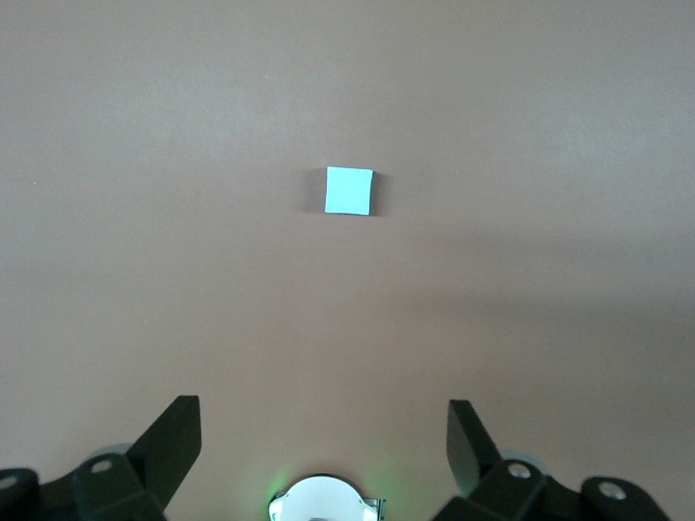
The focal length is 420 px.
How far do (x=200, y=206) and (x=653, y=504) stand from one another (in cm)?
61.8

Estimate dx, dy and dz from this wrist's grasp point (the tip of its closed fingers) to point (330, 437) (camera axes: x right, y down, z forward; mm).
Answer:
(-23, 224, 529)

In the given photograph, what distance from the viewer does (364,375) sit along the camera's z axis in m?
0.668

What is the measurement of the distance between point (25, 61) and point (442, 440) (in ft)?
2.755

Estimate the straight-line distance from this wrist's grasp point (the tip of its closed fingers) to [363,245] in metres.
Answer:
0.471

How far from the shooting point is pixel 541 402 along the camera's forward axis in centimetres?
66.7

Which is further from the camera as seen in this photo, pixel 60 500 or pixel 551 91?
pixel 551 91

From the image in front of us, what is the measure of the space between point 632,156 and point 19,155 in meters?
0.884

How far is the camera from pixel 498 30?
0.558 meters

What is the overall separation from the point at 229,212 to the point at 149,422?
38.5 cm

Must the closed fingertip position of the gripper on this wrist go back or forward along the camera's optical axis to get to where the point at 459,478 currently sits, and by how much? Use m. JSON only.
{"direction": "back", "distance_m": 0.030}

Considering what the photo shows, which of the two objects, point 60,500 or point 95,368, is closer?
point 60,500

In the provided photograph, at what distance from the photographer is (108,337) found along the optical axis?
0.669m

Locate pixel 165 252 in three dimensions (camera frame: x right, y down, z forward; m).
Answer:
(-0.281, -0.020, 0.637)

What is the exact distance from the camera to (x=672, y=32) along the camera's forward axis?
55.2 cm

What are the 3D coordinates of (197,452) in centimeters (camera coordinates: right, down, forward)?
(-5.4, 6.6, 14.7)

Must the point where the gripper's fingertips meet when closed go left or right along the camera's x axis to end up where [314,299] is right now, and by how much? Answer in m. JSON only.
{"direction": "left", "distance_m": 0.045}

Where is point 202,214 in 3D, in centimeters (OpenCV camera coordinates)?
(-22.0, -7.5, 62.3)

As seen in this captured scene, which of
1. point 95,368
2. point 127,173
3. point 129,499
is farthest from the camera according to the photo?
point 95,368

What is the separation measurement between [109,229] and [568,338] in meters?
0.720

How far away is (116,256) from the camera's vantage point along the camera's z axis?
64.1cm

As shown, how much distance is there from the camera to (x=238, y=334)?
2.168 feet

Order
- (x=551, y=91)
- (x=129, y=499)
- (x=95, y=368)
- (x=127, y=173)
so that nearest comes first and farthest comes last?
(x=129, y=499)
(x=551, y=91)
(x=127, y=173)
(x=95, y=368)

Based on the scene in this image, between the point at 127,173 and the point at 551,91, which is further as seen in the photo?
the point at 127,173

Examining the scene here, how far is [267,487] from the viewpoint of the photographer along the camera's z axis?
71.8 centimetres

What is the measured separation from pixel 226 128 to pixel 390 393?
1.550 feet

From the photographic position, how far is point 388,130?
590 millimetres
